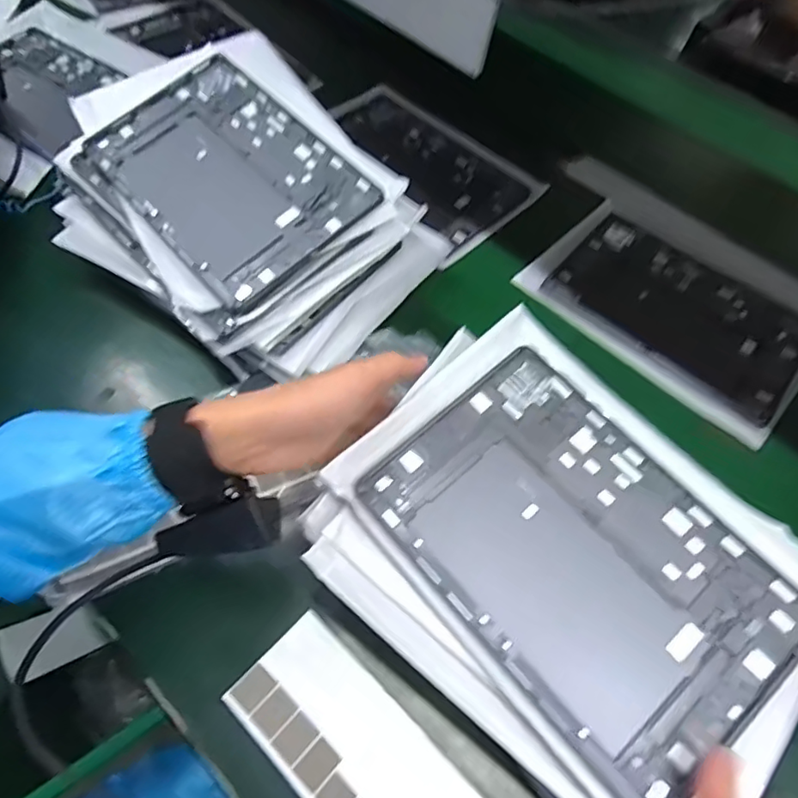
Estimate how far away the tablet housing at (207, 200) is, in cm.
52.4
